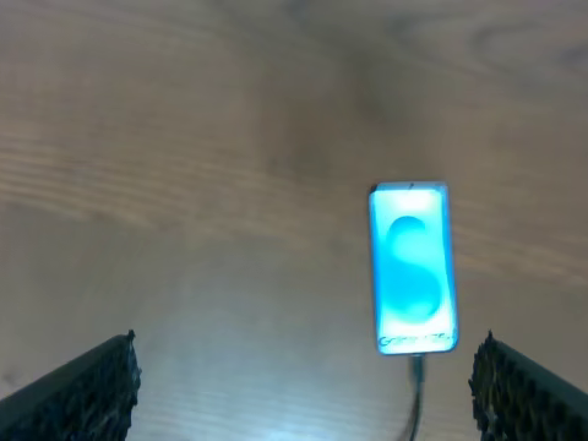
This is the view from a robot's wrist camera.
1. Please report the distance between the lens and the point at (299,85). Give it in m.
Roughly 0.408 meters.
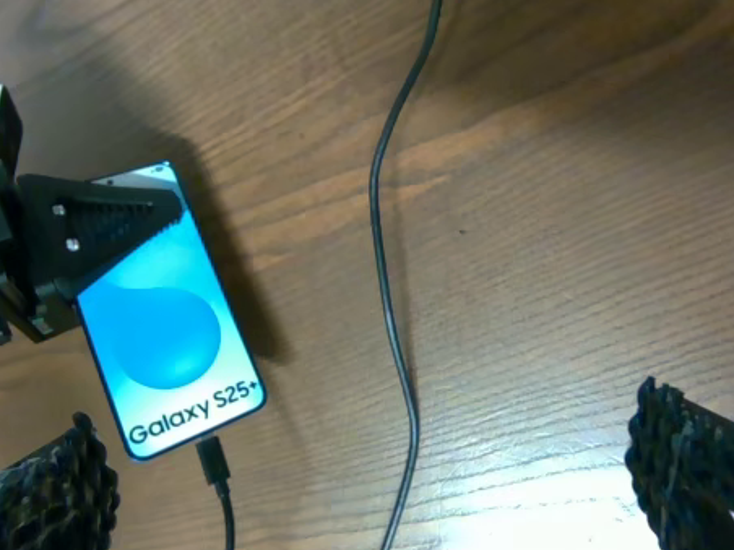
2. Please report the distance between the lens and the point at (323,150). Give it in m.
Roughly 0.308 meters.
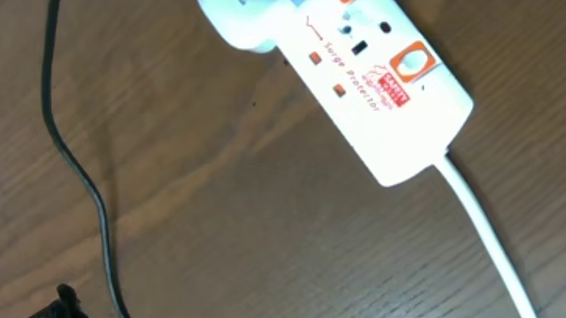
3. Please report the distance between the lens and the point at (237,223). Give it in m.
Roughly 0.320 meters.
